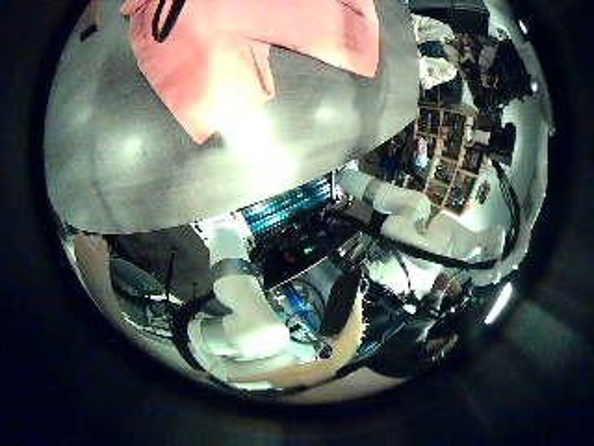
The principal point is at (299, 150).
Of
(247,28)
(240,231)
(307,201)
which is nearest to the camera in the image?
(247,28)

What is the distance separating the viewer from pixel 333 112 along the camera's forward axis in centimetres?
31.9

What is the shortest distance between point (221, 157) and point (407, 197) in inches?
18.12

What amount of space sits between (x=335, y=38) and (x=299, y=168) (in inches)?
12.23

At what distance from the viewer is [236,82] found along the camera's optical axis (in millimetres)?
194

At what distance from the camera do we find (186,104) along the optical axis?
0.161 metres

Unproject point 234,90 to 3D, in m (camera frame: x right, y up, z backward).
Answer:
(-0.100, 0.094, -0.196)

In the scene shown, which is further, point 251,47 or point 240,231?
point 240,231

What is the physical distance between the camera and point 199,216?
8.51 inches

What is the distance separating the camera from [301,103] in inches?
10.70

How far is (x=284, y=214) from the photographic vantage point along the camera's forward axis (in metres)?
0.438

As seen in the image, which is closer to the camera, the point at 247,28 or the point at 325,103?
the point at 247,28

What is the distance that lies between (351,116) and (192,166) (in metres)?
0.373

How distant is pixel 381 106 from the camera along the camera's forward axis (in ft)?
1.392

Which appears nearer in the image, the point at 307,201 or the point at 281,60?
the point at 281,60

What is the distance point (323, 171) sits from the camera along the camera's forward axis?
1.149 ft

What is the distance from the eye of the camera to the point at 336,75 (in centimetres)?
29.9

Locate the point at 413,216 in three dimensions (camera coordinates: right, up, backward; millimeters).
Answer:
(293, -170, -274)

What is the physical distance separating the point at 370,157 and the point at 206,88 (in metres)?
2.118

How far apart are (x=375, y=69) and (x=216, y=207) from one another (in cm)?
54.4

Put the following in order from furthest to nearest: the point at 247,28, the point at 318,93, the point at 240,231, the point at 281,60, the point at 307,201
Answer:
the point at 307,201 → the point at 240,231 → the point at 318,93 → the point at 281,60 → the point at 247,28

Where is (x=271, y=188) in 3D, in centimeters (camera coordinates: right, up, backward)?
(-5.7, -8.0, -28.5)

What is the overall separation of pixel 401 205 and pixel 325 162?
9.83 inches
